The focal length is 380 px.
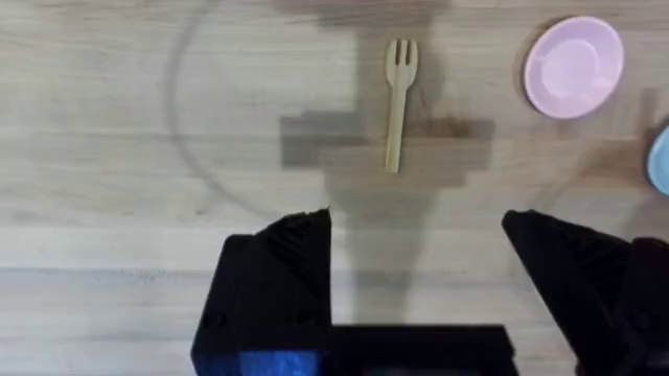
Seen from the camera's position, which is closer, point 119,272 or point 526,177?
point 526,177

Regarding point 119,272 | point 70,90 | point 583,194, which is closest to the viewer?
point 70,90

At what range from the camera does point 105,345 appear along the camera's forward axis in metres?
0.422

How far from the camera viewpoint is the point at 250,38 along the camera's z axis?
0.314m

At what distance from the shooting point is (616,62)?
0.312 metres

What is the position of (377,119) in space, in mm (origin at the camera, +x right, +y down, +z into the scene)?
(41, -64, 337)

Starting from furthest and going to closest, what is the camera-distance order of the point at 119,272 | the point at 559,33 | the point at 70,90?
the point at 119,272 → the point at 70,90 → the point at 559,33

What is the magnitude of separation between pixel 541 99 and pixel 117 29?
1.173ft

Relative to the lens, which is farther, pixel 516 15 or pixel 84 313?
pixel 84 313

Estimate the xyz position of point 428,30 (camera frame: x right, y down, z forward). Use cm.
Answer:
(7.9, -13.2, 31.3)

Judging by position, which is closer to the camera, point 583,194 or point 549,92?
point 549,92

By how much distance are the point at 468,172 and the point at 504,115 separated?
0.192 feet

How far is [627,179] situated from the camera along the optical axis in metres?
0.357

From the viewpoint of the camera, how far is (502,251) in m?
0.383

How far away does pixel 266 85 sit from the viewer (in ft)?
1.070

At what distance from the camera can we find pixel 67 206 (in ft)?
1.191

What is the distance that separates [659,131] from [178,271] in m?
0.473

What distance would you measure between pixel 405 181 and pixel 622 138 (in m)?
0.198

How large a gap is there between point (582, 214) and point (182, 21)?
1.323 ft

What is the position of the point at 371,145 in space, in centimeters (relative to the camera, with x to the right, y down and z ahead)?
(3.6, -4.2, 34.5)

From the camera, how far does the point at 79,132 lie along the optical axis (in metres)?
0.339

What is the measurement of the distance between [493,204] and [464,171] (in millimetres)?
46

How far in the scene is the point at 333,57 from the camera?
0.319 m
